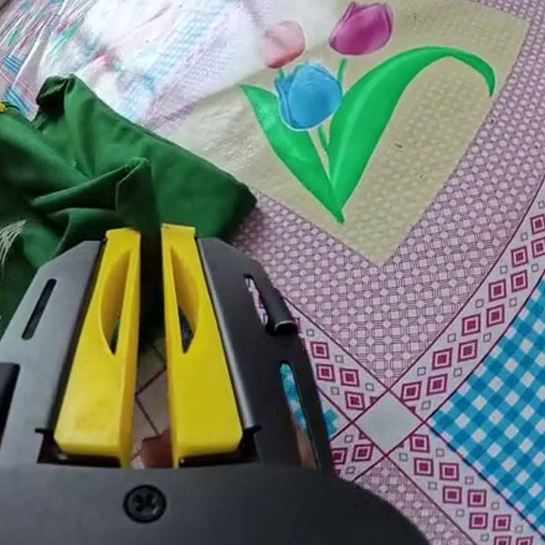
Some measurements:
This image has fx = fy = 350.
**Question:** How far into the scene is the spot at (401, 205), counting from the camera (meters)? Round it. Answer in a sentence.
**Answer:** Relative to the camera, the spot at (401, 205) sits at a depth of 0.18 meters.

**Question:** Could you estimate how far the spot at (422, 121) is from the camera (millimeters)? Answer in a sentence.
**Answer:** The distance between the lens and the spot at (422, 121) is 180 millimeters.

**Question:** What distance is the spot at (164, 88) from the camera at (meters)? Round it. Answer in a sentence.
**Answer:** The spot at (164, 88) sits 0.29 meters from the camera.

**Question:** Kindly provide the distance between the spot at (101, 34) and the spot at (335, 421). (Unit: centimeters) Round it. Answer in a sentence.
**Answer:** The segment joining the spot at (101, 34) and the spot at (335, 421) has a length of 56 centimeters.

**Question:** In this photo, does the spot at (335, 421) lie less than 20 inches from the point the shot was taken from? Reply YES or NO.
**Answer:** YES.

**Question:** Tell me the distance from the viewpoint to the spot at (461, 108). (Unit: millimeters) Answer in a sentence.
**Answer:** From the viewpoint of this photo, the spot at (461, 108) is 172 millimeters away.

